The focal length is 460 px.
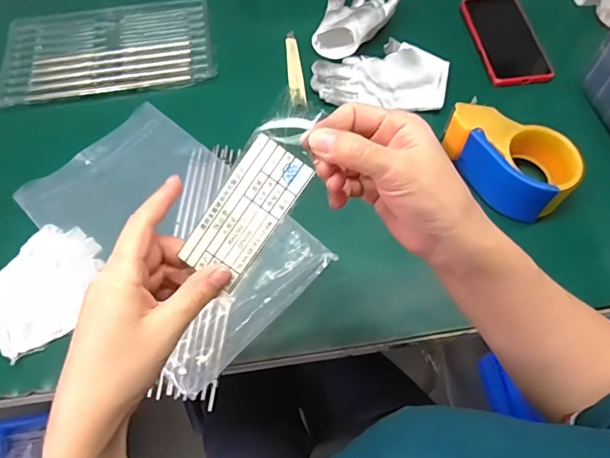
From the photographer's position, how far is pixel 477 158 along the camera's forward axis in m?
0.484

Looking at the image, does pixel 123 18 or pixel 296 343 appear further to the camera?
pixel 123 18

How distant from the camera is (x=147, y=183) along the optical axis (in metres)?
0.516

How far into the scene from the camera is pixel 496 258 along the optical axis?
0.286 metres

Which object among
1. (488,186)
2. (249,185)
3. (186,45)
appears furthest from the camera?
(186,45)

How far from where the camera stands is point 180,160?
20.70 inches

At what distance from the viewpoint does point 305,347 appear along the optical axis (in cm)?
58.0

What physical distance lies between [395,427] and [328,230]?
0.317 metres

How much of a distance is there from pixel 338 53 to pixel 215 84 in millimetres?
167

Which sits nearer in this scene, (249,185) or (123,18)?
(249,185)

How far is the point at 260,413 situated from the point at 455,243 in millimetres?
345

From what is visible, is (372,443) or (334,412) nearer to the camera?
(372,443)

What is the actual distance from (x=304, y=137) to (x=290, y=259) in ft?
0.685

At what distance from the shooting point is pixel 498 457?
0.796ft

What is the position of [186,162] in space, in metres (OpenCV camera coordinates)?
(-0.137, -0.077, 0.523)

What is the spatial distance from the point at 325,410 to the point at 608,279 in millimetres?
377

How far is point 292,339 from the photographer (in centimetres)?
57.7

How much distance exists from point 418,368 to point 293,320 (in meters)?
0.175

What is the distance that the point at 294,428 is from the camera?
0.533 meters

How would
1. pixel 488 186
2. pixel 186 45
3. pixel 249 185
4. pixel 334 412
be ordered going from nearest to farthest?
pixel 249 185, pixel 488 186, pixel 334 412, pixel 186 45

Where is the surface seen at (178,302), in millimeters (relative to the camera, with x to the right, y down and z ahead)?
(-74, 43, 266)

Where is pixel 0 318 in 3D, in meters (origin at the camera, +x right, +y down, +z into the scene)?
(-0.297, 0.087, 0.436)

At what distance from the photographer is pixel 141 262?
265 mm
